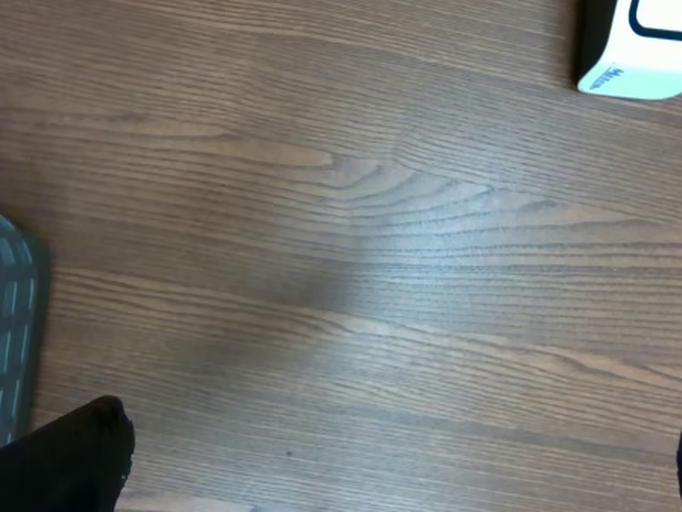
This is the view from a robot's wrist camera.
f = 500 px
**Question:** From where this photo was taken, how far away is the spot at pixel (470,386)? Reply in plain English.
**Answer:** The depth of the spot at pixel (470,386) is 39.7 cm.

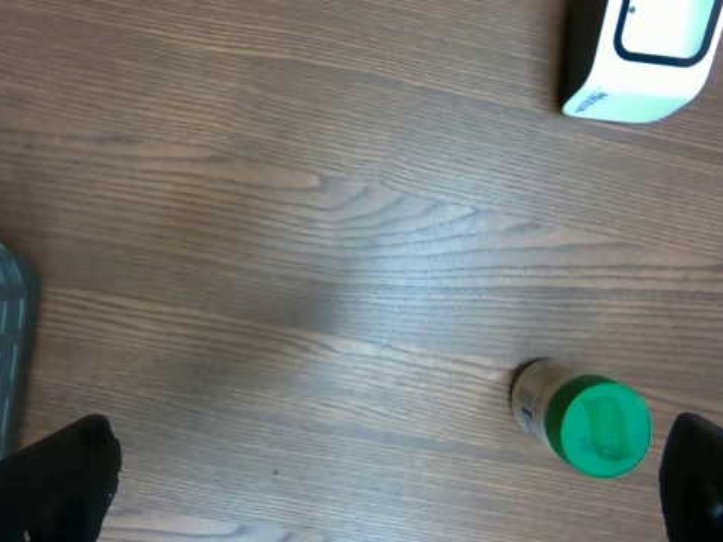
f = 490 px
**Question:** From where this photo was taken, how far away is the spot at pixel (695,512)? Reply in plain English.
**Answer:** The depth of the spot at pixel (695,512) is 8.4 cm.

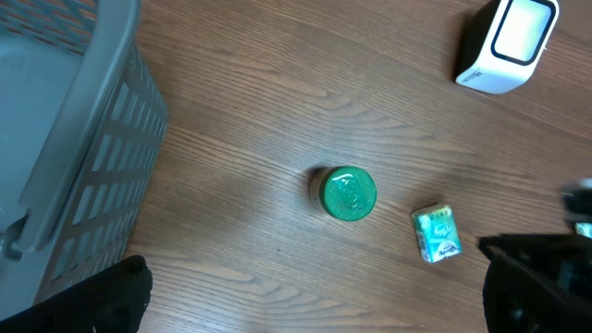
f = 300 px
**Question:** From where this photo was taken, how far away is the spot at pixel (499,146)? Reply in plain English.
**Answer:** The depth of the spot at pixel (499,146) is 48.3 cm.

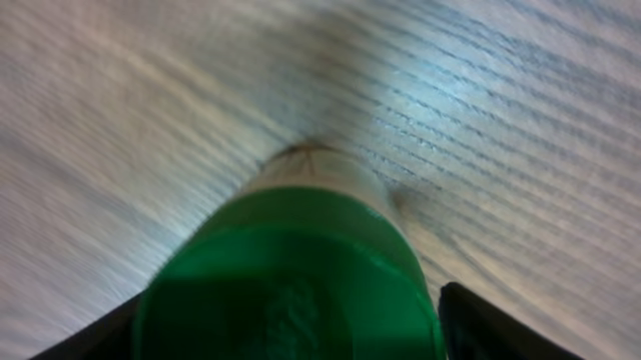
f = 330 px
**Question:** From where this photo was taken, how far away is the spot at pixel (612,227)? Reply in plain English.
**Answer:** The depth of the spot at pixel (612,227) is 13.7 cm.

